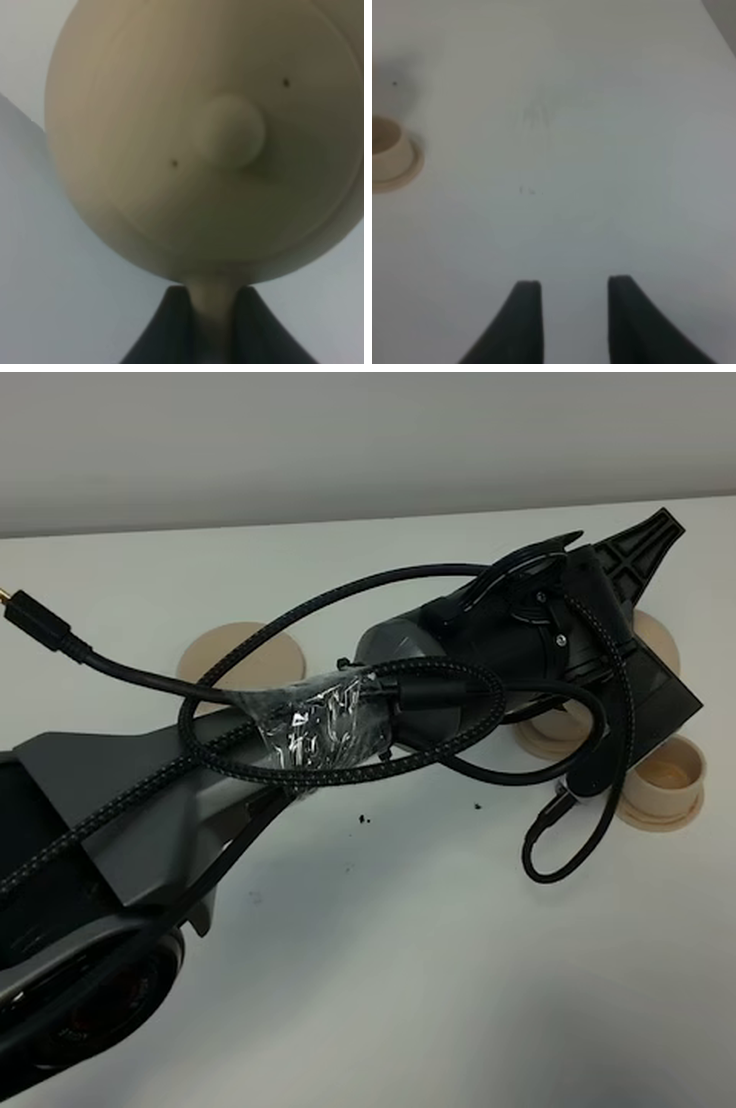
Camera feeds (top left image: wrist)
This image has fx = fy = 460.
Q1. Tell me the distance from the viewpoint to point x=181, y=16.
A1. 84 millimeters.

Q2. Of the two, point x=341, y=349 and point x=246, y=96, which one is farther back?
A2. Point x=341, y=349.

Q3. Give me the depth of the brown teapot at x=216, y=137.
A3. 87 millimeters.

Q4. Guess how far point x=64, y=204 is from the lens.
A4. 359 millimeters.

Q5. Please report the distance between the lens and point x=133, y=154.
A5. 92 millimeters.

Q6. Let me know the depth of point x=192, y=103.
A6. 87 millimeters.

